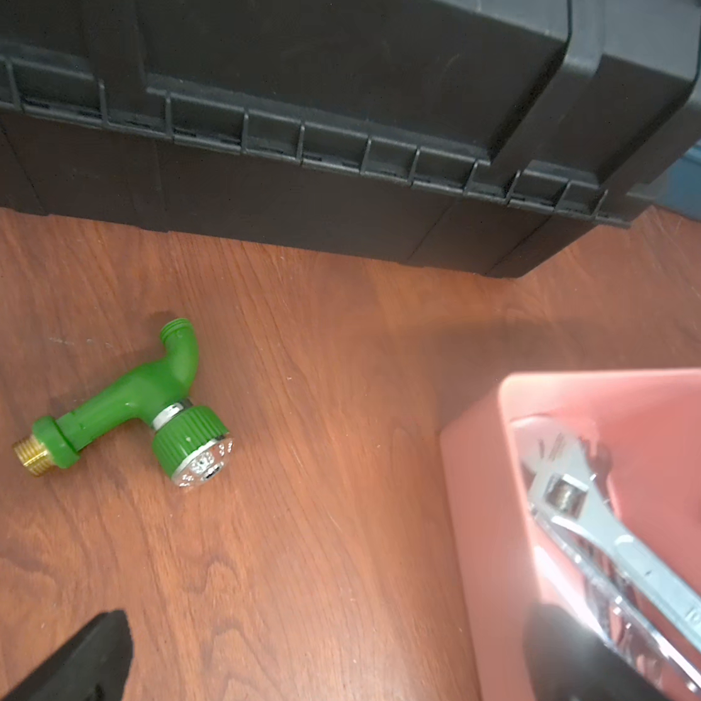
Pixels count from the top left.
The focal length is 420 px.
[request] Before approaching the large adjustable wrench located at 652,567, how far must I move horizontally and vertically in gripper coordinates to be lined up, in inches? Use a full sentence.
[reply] To line the gripper up with the large adjustable wrench located at 652,567 in its own frame, it should move 7.1 inches right and 4.4 inches down.
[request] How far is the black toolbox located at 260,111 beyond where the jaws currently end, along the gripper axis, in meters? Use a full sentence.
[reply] The approach depth from the fingertips to the black toolbox located at 260,111 is about 0.160 meters.
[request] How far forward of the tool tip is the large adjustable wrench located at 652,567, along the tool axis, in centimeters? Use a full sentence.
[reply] The forward distance from the fingertips along the gripper's axis to the large adjustable wrench located at 652,567 is 10.6 centimeters.
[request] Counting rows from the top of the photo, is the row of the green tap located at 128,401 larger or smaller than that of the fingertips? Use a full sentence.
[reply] The row number is smaller for the green tap located at 128,401.
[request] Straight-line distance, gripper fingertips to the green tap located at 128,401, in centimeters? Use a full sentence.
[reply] From the fingertips, the distance to the green tap located at 128,401 comes to 17.6 centimeters.
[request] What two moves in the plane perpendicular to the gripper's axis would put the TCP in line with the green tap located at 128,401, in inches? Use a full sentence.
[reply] The in-plane displacement from the gripper axis to the green tap located at 128,401 amounts to 4.3 inches left and 1.0 inches down.
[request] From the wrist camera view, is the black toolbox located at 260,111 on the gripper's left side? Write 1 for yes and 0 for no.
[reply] 1
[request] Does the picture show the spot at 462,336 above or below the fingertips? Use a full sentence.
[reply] The spot at 462,336 appears above the fingertips in the picture.
